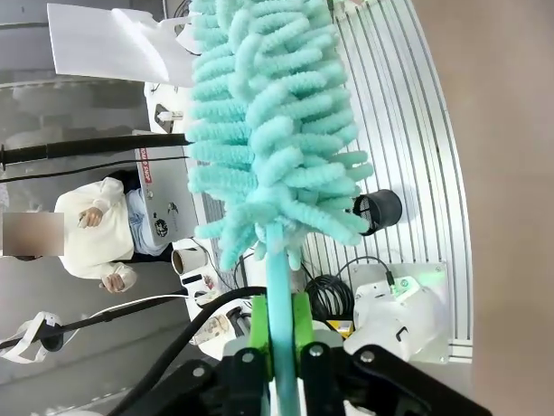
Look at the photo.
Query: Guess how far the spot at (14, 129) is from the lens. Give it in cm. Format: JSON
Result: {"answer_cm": 192.0}
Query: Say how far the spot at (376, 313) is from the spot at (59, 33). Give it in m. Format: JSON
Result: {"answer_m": 0.933}
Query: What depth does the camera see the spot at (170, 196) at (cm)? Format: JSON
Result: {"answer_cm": 95.2}
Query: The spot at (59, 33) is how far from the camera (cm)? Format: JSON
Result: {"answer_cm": 56.3}
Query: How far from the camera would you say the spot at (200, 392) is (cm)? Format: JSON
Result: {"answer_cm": 8.8}
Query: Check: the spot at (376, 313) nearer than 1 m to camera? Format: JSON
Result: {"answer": true}
